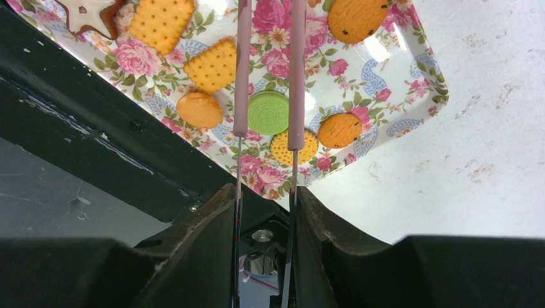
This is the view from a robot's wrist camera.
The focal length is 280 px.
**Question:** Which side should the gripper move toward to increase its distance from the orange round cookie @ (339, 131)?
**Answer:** Left.

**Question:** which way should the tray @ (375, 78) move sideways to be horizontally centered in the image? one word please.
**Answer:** Left.

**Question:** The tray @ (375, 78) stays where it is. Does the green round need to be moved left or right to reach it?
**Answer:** Right.

